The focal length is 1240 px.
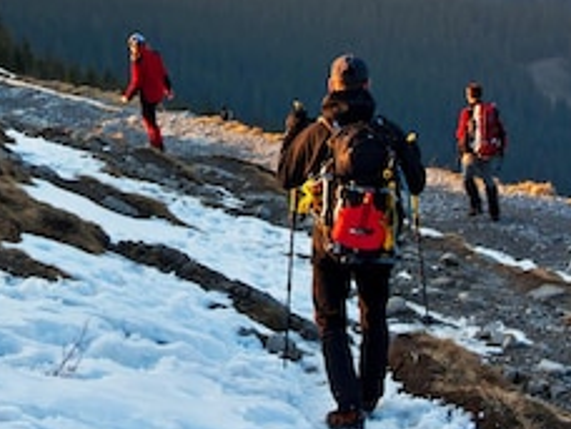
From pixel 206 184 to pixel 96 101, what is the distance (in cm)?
1376

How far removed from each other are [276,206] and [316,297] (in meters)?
11.7

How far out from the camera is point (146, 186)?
852 inches

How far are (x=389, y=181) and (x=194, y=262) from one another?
225 inches

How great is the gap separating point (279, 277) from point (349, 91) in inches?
263

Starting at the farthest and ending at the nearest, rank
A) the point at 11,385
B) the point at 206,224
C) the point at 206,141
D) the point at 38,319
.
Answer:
the point at 206,141 → the point at 206,224 → the point at 38,319 → the point at 11,385

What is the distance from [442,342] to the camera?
1326cm

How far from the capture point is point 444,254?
20.2 metres

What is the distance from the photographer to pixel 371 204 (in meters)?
10.3

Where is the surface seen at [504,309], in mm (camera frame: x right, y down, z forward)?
(2986, 1284, 17599)

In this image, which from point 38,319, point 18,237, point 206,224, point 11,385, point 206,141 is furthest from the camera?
point 206,141

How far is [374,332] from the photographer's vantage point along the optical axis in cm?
1104

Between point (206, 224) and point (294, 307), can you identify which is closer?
point (294, 307)

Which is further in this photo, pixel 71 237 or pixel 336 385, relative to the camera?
pixel 71 237

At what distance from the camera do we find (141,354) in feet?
38.1

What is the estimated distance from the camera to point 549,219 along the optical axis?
26.1 m

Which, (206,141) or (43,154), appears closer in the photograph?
(43,154)

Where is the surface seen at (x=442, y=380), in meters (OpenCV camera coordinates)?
(1.44, 1.53, 11.94)

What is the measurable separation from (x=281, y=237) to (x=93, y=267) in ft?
20.3

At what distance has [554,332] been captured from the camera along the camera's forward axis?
16.5 meters

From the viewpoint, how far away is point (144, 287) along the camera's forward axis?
13930mm

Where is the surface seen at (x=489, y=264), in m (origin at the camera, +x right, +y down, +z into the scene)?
(3.24, 0.78, 20.38)

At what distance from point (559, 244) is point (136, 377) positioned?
47.9ft
